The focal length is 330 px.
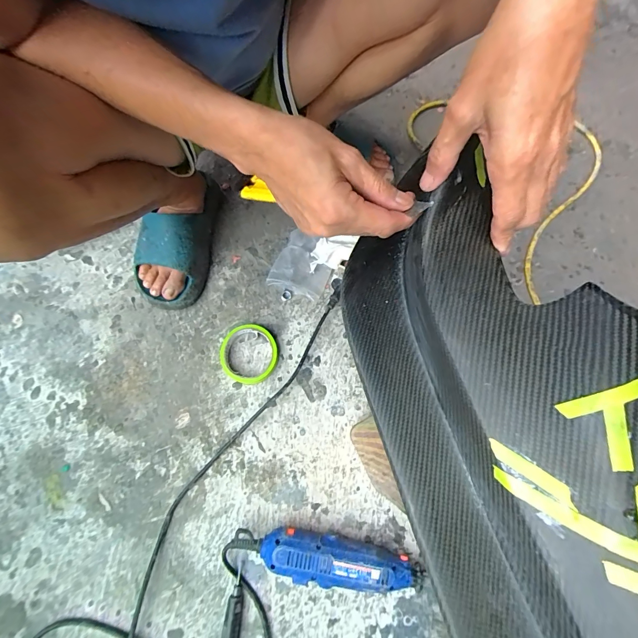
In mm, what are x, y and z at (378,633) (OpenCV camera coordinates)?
(76, 404, 429)

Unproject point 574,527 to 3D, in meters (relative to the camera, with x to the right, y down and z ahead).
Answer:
(0.143, 0.117, 0.188)

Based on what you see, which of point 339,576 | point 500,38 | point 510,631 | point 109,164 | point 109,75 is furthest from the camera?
point 339,576

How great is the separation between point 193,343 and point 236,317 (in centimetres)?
8.0

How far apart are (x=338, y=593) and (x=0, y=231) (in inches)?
20.99

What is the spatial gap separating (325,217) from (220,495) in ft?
1.397

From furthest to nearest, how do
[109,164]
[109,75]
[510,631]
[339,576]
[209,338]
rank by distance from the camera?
[209,338] → [339,576] → [109,164] → [109,75] → [510,631]

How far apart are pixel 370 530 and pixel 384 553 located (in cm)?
4.1

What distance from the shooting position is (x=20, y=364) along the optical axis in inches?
20.50

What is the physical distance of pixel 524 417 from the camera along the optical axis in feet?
0.702

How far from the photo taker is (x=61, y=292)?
569 mm

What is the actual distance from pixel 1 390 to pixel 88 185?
0.433 meters

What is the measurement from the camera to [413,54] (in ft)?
1.195

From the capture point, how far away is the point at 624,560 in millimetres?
175

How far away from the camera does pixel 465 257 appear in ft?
0.836

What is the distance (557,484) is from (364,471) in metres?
0.329

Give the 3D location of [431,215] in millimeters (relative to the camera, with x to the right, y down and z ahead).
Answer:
(87, -81, 259)

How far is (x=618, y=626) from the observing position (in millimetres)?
172

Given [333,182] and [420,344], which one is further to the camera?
[420,344]

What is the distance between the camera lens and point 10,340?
21.11 inches

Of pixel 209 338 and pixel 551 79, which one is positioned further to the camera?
pixel 209 338

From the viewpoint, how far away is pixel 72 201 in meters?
0.263

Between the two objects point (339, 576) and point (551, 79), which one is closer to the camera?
point (551, 79)
